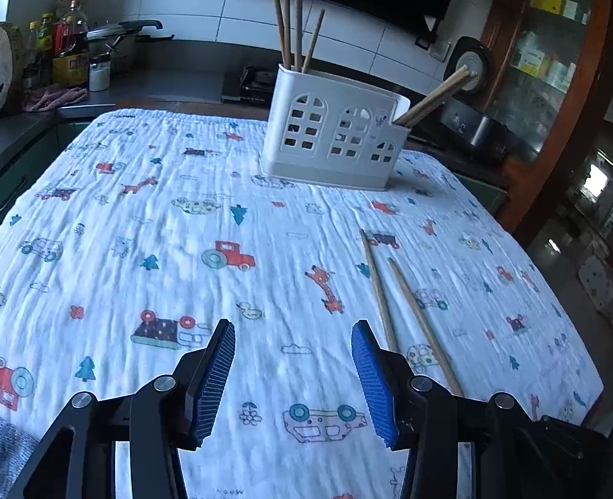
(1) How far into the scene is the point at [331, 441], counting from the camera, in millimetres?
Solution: 156 millimetres
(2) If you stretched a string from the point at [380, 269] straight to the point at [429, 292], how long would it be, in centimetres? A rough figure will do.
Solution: 6 centimetres
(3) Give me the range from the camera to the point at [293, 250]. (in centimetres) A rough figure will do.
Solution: 28 centimetres
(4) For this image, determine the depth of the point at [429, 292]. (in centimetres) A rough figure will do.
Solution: 29 centimetres
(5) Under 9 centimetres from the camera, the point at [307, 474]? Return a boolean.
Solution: false
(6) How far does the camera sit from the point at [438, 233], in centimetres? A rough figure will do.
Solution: 38 centimetres
